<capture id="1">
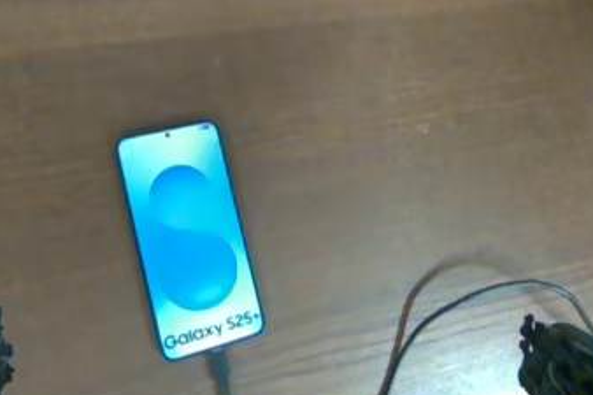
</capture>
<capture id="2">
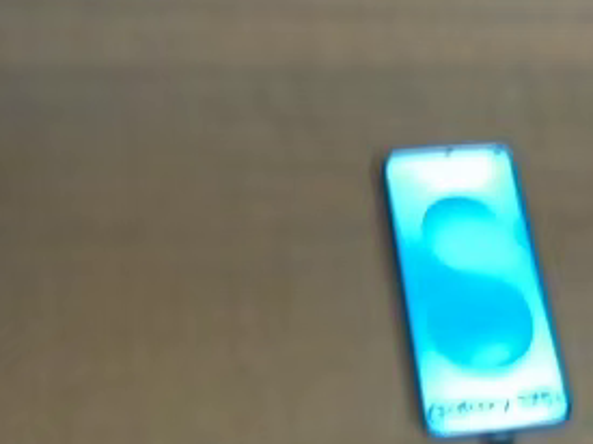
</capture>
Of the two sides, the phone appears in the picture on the right.
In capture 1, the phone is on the left.
